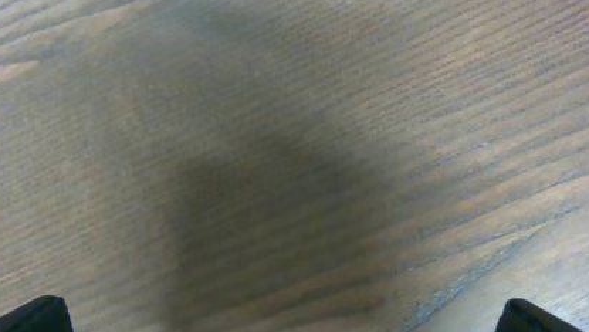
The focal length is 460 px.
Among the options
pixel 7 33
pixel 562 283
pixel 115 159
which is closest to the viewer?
pixel 562 283

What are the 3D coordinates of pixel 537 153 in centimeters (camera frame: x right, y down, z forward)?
(9.6, -0.5, 18.6)

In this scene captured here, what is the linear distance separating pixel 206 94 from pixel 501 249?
0.14 metres

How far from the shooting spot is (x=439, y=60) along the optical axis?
0.20 m

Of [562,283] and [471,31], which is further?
[471,31]

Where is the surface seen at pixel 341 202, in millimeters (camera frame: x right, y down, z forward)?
(19, 15, 194)

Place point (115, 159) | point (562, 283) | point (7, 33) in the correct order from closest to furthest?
1. point (562, 283)
2. point (115, 159)
3. point (7, 33)

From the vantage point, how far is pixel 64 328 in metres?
0.09

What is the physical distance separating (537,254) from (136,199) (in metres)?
0.17

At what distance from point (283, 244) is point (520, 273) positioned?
0.300 ft

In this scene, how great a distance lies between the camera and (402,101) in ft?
0.66

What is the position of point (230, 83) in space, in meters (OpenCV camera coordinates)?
(-0.030, -0.039, 0.216)

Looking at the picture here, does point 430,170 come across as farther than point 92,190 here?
No

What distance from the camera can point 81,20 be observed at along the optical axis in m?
0.24

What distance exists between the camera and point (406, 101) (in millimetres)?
200

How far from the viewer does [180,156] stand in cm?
21.0

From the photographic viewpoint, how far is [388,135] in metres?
0.20

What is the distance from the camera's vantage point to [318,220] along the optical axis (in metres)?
0.19

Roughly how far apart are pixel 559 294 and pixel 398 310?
2.31 inches

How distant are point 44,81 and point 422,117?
0.19 m

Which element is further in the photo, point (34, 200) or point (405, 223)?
point (34, 200)

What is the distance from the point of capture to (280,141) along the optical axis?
0.671 feet

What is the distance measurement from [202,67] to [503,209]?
147mm
